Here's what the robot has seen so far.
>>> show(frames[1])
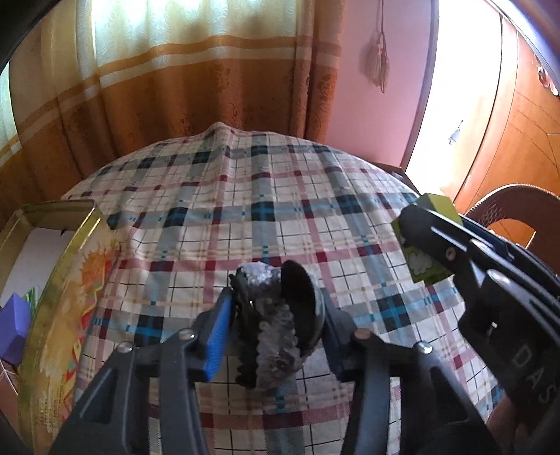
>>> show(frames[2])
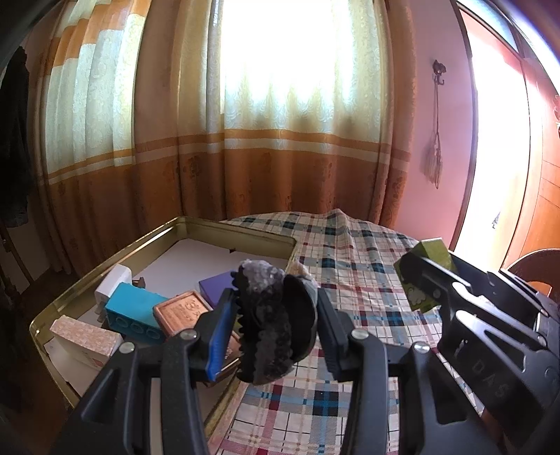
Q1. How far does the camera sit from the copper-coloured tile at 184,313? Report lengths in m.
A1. 0.144

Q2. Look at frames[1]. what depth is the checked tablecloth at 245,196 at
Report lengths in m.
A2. 0.203

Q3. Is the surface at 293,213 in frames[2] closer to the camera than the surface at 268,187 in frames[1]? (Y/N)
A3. N

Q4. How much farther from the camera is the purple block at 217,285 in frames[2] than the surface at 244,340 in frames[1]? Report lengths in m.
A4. 0.082

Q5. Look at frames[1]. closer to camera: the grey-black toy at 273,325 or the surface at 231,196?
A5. grey-black toy at 273,325

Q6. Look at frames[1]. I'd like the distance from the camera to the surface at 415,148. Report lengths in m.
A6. 0.811

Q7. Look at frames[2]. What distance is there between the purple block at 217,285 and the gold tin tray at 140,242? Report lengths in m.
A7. 0.149

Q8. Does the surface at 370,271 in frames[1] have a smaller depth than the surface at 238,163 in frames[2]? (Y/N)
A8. Y

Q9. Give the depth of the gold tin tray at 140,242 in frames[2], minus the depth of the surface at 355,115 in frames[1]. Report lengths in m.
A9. -0.389

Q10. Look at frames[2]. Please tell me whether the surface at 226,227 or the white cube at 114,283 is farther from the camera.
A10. surface at 226,227

